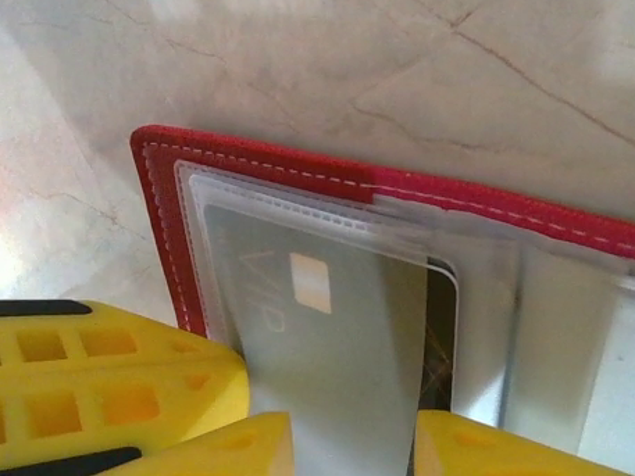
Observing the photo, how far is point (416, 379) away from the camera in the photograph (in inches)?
3.61

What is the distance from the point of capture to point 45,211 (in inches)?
7.20

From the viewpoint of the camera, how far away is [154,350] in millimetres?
114

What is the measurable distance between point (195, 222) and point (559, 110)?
0.075 metres

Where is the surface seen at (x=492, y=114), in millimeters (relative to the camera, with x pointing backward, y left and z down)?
(-75, -24, -17)

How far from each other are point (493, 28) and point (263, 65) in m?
0.043

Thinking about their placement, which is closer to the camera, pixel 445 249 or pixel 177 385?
pixel 445 249

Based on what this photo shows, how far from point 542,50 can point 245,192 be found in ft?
0.182

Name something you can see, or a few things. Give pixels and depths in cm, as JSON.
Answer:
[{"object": "silver-grey plastic card", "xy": [323, 329], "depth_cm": 10.1}]

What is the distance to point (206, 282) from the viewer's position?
4.79 inches

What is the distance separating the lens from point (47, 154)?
165mm

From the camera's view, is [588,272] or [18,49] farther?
[18,49]

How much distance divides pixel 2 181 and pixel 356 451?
158 millimetres

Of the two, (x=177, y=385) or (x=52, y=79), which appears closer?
(x=177, y=385)

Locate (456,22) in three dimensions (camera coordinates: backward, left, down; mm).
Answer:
(-73, -19, -29)

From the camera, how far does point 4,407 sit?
0.090 metres

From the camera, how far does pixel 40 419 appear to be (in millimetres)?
92

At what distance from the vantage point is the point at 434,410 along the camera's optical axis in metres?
0.091
